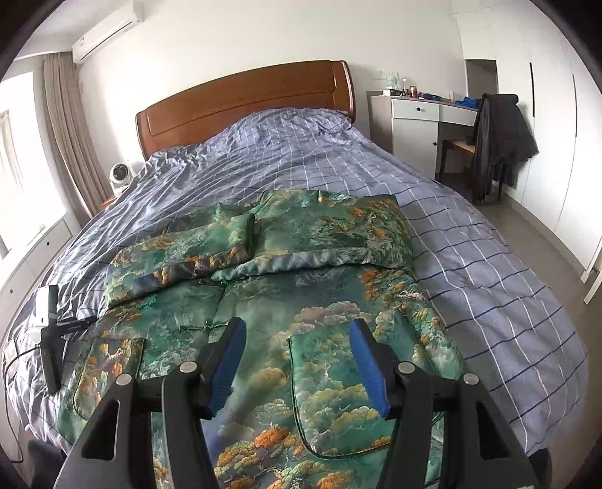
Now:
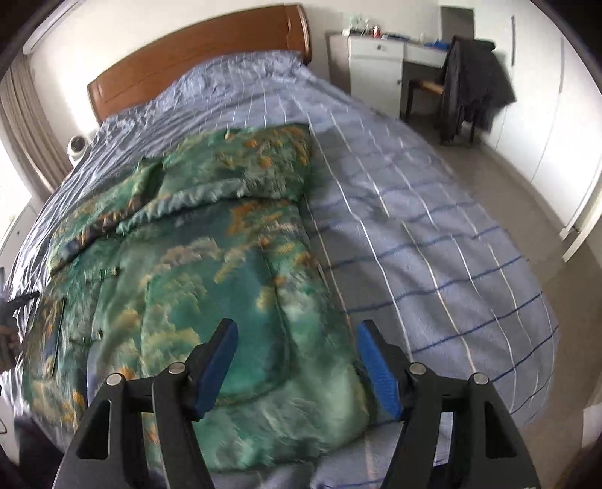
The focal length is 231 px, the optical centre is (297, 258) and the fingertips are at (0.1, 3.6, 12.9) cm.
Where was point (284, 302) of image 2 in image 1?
[432, 354]
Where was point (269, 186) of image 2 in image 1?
[389, 257]
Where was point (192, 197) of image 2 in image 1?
[317, 259]
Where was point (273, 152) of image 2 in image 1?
[382, 224]
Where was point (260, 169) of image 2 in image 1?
[377, 239]
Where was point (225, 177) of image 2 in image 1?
[348, 244]
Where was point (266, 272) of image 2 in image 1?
[412, 333]
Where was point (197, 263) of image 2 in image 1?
[344, 324]
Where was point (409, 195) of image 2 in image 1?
[486, 266]
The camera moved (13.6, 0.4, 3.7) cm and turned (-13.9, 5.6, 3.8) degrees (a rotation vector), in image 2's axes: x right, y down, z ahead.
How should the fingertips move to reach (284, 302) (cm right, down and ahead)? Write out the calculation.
Same point in image 1: (432, 354)
Lens distortion: too large to triangulate
Estimated depth ≈ 18.8 cm
Right of the camera = (x - centre x) × depth / focal length = (284 - 297) × 18.8 / 231 = -1.1 cm
Down from the camera = (y - centre y) × depth / focal length = (302 - 258) × 18.8 / 231 = 3.6 cm
From the fingertips = (right, down, depth) - fingertips = (-1.1, 3.6, 18.8) - (0.1, 3.6, 12.9) = (-1.2, 0.0, 5.9) cm
Would closing now pinch that exact spot? no
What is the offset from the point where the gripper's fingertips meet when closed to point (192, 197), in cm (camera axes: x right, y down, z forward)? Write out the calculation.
Same point in image 1: (317, 259)
Lens distortion: too large to triangulate
Estimated depth ≈ 29.0 cm
Right of the camera ≈ -14.5 cm
Down from the camera ≈ -8.5 cm
From the fingertips = (right, down, depth) - fingertips = (-14.5, -8.5, 29.0) - (0.1, 3.6, 12.9) = (-14.6, -12.1, 16.1) cm
Would closing now pinch that exact spot? no
